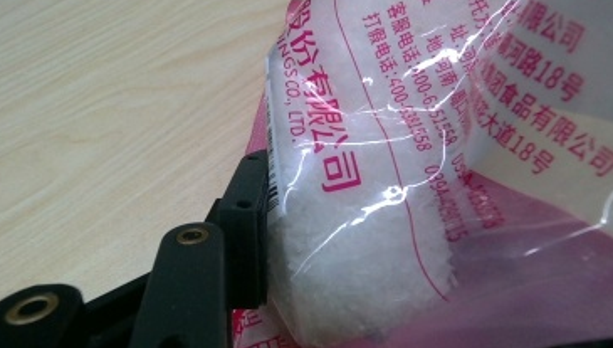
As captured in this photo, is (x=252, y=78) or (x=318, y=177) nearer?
(x=318, y=177)

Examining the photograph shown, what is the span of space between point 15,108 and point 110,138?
59mm

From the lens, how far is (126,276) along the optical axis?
0.414ft

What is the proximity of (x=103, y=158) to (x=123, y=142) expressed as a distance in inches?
0.41

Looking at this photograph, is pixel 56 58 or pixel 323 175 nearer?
pixel 323 175

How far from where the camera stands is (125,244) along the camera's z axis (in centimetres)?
13.2

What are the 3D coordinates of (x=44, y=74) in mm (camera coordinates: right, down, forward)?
(-131, -50, 186)

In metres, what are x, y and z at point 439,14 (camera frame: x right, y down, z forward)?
(0.034, -0.041, 0.093)

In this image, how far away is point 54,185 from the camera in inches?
5.91

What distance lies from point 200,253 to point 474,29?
8.2cm

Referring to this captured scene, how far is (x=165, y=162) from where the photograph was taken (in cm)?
14.8

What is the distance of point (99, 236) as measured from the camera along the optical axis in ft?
0.444

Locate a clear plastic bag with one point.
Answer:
(432, 147)

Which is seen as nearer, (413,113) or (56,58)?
(413,113)

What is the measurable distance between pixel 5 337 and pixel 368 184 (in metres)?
0.067

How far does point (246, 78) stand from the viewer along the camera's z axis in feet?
0.541

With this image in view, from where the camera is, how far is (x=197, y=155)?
0.148 metres

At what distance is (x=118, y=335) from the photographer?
2.44 inches
